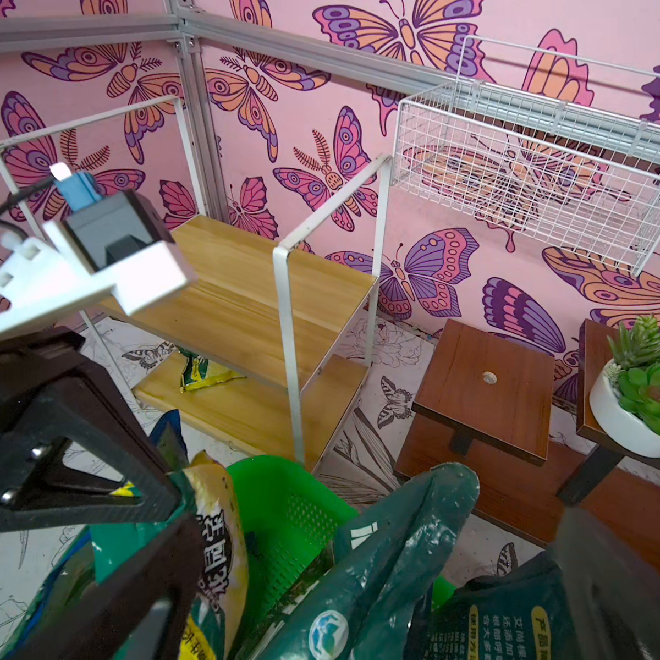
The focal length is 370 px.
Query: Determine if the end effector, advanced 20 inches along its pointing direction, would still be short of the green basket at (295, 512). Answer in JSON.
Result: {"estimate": false}
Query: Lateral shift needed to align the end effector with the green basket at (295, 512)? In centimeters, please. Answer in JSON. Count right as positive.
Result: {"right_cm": -10.6}
